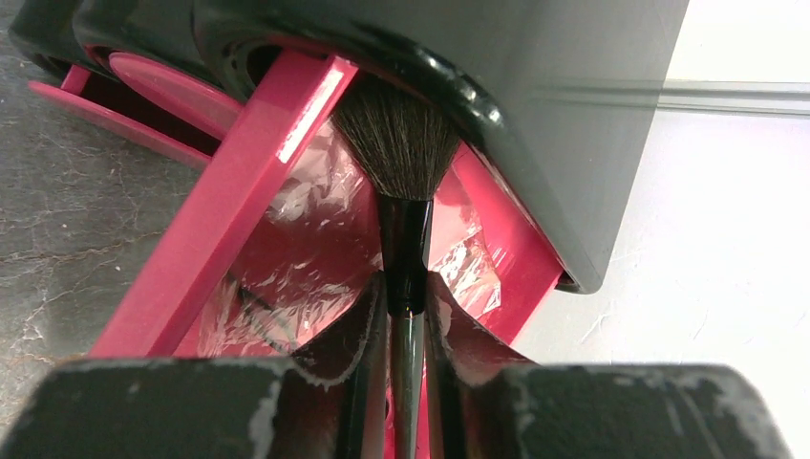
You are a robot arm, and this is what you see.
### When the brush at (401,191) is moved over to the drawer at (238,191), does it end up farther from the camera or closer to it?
closer

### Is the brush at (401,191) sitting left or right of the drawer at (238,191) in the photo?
right

